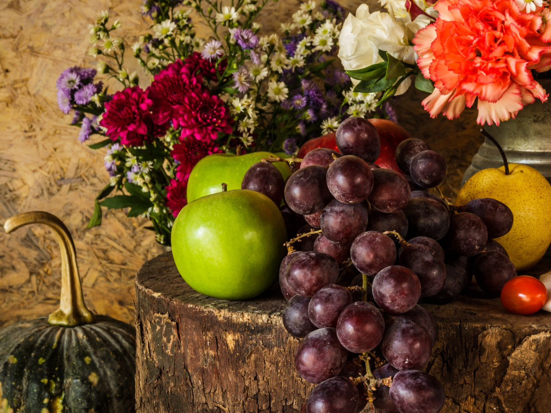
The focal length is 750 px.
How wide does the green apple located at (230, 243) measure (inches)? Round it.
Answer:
3 in
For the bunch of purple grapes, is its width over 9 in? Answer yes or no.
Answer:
no
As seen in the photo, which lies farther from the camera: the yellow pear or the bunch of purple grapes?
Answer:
the yellow pear
